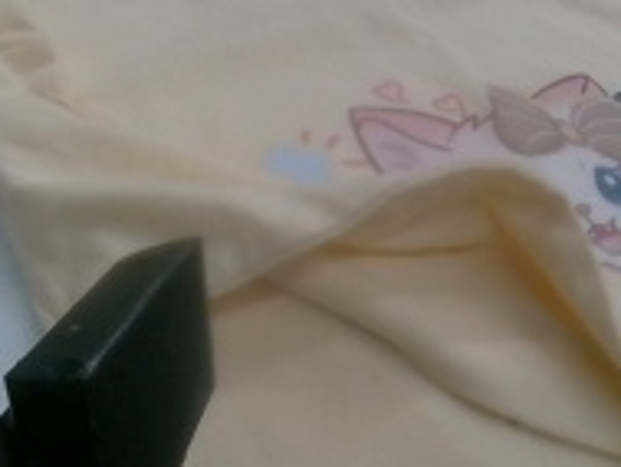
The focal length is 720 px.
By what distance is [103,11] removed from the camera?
0.291 meters

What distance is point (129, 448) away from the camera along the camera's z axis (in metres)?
0.076

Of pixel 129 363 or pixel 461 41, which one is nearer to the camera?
pixel 129 363

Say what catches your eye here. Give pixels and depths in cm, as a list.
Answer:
- folded sleeve (497,277): 22.4 cm
- shirt (464,363): 20.1 cm

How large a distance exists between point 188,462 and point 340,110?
147 mm

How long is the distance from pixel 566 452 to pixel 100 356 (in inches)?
6.14

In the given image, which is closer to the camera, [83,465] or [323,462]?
[83,465]

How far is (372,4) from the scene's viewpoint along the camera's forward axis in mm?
321

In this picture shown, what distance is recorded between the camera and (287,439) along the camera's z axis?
180mm

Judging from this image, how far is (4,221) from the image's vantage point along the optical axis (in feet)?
0.661

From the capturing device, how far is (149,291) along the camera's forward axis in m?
0.085

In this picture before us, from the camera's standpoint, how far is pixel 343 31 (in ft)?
1.005

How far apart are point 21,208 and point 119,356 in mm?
137

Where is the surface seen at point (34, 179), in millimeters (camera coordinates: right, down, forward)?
(-75, -15, 203)

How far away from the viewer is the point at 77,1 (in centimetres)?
29.3

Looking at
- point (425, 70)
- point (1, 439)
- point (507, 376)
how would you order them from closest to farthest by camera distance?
1. point (1, 439)
2. point (507, 376)
3. point (425, 70)

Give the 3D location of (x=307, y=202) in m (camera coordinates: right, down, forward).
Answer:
(0.000, -0.008, 0.187)

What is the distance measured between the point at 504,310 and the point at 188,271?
0.144 m
